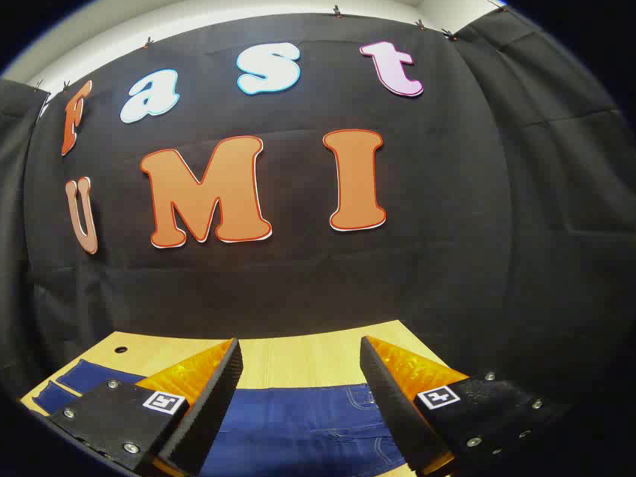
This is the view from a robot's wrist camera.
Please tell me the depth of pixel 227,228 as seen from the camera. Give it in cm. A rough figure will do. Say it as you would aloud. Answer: sixty-one centimetres
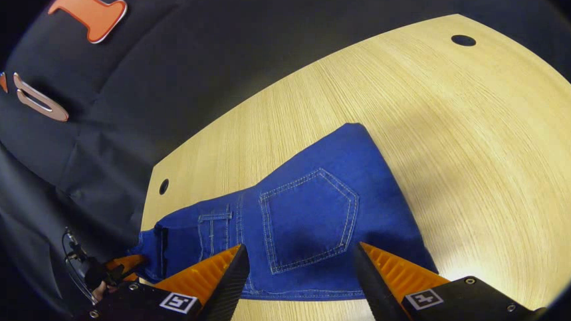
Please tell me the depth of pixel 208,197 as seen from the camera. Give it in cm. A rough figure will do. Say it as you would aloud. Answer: thirty-nine centimetres
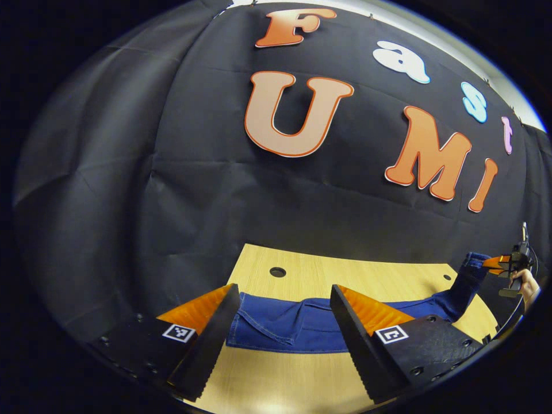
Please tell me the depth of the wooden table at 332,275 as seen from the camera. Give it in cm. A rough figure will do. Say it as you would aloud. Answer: sixty-two centimetres
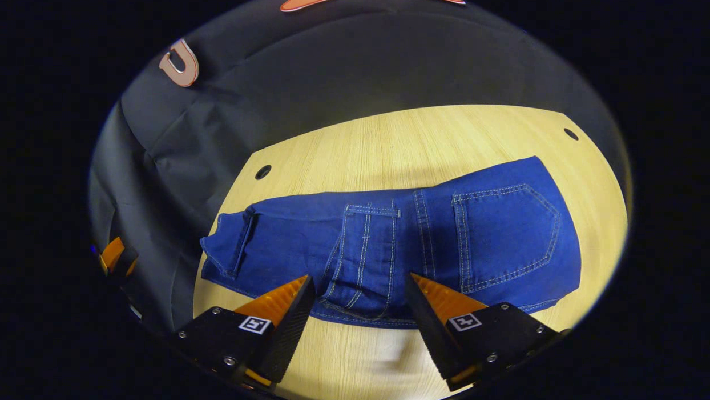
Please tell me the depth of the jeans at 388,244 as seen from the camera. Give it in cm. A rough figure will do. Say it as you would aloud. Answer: sixteen centimetres
